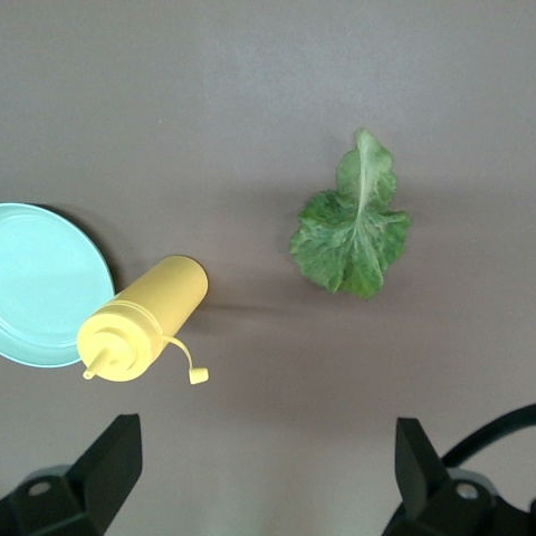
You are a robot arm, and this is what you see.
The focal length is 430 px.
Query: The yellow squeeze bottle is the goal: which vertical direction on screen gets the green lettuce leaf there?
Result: Down.
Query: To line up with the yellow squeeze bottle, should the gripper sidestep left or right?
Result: Left.
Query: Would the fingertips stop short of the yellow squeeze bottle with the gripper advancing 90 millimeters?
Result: Yes.
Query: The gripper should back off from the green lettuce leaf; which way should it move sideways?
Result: Left.
